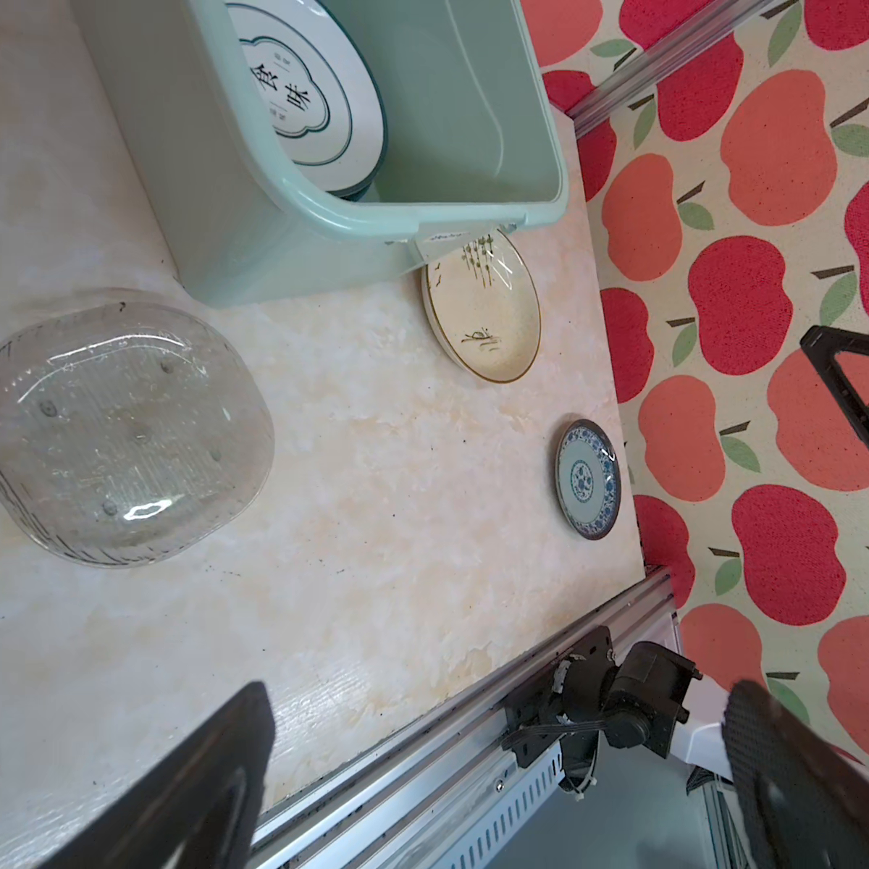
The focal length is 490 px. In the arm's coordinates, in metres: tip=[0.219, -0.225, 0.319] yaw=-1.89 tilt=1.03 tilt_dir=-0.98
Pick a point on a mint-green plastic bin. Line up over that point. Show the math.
Mint-green plastic bin: at (263, 240)
Spot straight below the gripper: (141, 618)
Offset right in the picture ≈ 0.001 m
Offset up in the picture ≈ 0.187 m
Picture right, in the arm's axes = (cos(yaw), sin(yaw)) = (cos(-1.89), sin(-1.89)) = (-0.314, -0.949)
Picture up, in the arm's axes = (-sin(yaw), cos(yaw)) = (0.949, -0.314)
Move = offset right × picture right + offset up × picture up = 0.001 × (-0.314, -0.949) + 0.187 × (0.949, -0.314) = (0.177, -0.060) m
Goal = tip + move = (0.219, -0.225) + (0.177, -0.060) = (0.396, -0.285) m
Length of the move = √(0.177² + (-0.060)²) = 0.187 m
Lined up before moving (within 0.02 m)? 0.187 ≥ 0.02, so no
